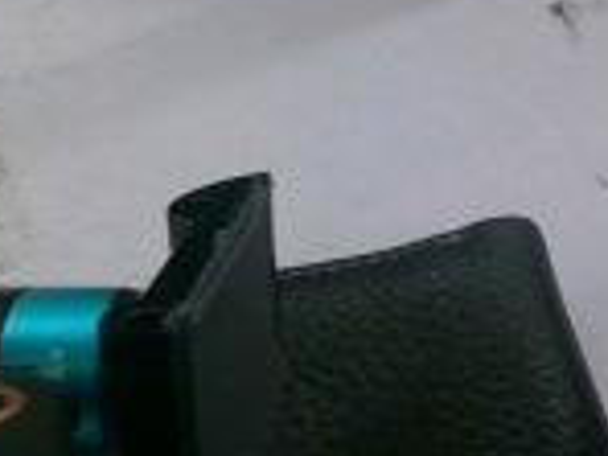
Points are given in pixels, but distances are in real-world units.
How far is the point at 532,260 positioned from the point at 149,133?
7.2 centimetres

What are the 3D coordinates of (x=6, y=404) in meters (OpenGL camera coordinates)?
(-0.022, -0.013, -0.069)

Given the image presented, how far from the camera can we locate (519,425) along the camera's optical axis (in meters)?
0.111

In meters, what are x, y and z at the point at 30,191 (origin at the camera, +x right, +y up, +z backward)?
(-0.046, 0.006, -0.160)

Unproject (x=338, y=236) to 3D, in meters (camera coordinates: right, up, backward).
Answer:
(0.006, -0.001, -0.152)

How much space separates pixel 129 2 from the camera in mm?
186

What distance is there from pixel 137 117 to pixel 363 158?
1.67 inches

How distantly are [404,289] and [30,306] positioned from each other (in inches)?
2.55

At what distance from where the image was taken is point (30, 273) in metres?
0.151

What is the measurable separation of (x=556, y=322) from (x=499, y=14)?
0.074 meters

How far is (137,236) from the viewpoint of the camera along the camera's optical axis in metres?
0.154

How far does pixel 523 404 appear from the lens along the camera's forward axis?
114 mm

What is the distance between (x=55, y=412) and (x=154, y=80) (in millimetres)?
114

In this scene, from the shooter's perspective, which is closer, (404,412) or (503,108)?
(404,412)

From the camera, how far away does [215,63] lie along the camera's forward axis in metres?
0.175

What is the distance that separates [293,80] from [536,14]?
0.053 metres

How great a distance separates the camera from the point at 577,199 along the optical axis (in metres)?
0.154

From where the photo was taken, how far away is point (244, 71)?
0.572ft

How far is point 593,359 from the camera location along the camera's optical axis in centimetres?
13.7
